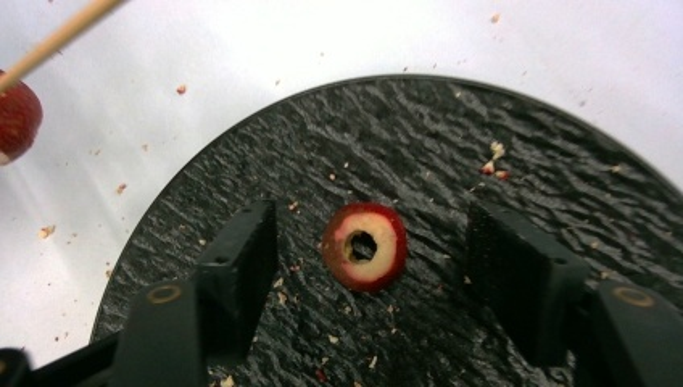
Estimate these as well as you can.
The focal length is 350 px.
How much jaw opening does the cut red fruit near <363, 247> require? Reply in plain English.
Maybe 28 millimetres.
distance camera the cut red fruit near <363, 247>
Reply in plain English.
Depth: 113 millimetres.
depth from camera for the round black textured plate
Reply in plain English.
The round black textured plate sits about 126 millimetres away.
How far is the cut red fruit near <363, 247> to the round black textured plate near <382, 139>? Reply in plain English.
About 40 millimetres apart.
